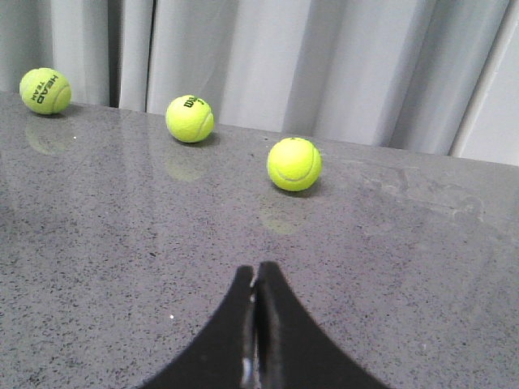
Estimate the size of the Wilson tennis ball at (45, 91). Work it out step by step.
Physical size ≈ 6.4 cm
Edge pixels: (45, 68), (45, 113)
Apparent size = 113 - 68 = 45 px
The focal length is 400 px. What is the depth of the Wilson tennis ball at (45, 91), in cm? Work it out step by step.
Depth = focal length × physical size / apparent size = 400 × 6.4 / 45 = 56.9 cm
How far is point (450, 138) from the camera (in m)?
0.696
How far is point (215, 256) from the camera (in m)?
0.367
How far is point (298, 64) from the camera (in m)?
0.627
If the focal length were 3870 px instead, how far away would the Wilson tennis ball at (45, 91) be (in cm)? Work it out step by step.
Depth = focal length × physical size / apparent size = 3870 × 6.4 / 45 = 550.4 cm
